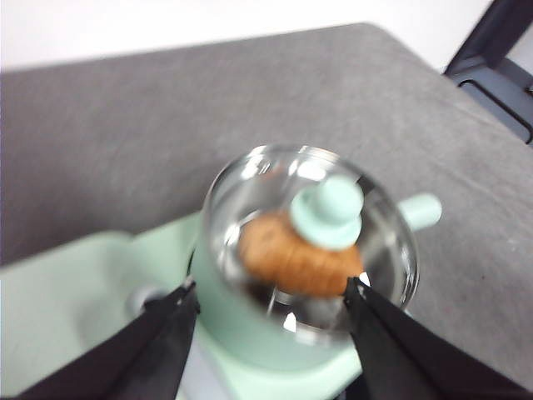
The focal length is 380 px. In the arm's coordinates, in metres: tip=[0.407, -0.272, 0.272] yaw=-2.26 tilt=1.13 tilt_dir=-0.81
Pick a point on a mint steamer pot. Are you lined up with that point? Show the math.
Mint steamer pot: pixel (275, 329)
Spot straight below the gripper: (222, 396)
Offset right in the image ≈ 0.026 m
Offset up in the image ≈ 0.034 m
Image right, in the arm's axes = (cos(yaw), sin(yaw)) = (cos(-2.26), sin(-2.26)) = (-0.636, -0.772)
Image up, in the arm's axes = (-sin(yaw), cos(yaw)) = (0.772, -0.636)
Move = offset right × image right + offset up × image up = 0.026 × (-0.636, -0.772) + 0.034 × (0.772, -0.636) = (0.010, -0.042) m
Target = tip + move = (0.407, -0.272) + (0.010, -0.042) = (0.417, -0.314) m
Distance to move = √(0.010² + (-0.042)²) = 0.043 m
Lined up (within 0.02 m)? 0.043 ≥ 0.02, so no
